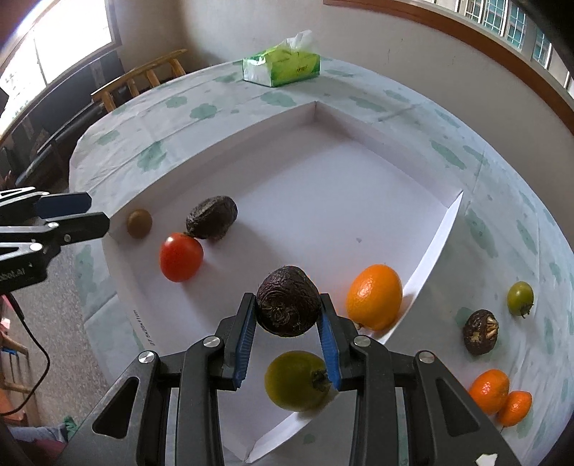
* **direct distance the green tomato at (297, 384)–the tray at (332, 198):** 15.2 cm.
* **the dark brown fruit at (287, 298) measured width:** 3.4 cm.
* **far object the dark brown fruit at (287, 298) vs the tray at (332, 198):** The tray.
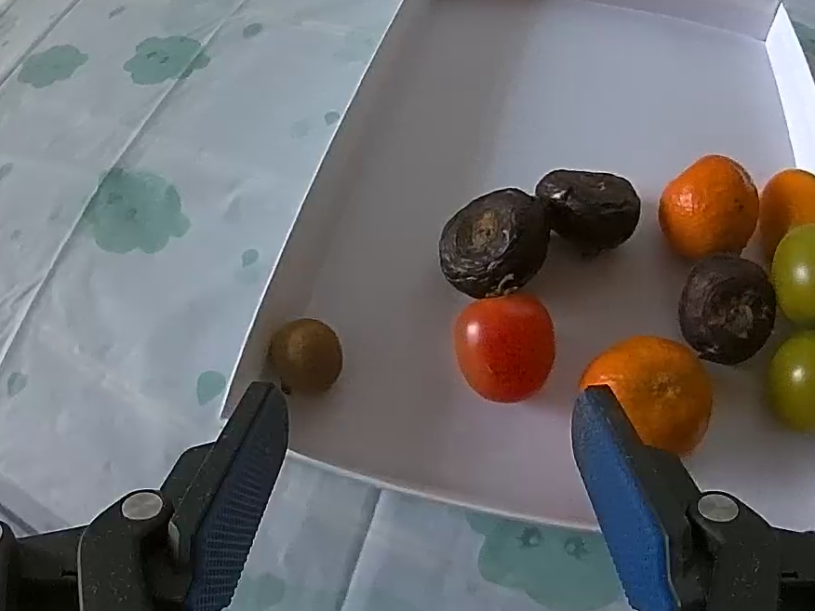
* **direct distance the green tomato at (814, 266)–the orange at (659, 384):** 6.9 cm.
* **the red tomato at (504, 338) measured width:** 3.0 cm.
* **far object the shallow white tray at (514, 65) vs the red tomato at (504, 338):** The shallow white tray.
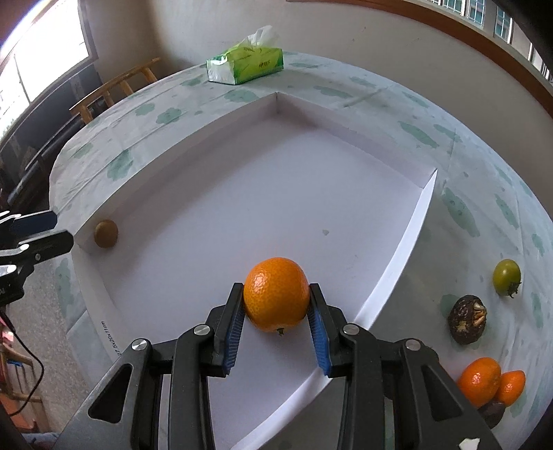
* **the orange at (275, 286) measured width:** 3.3 cm.
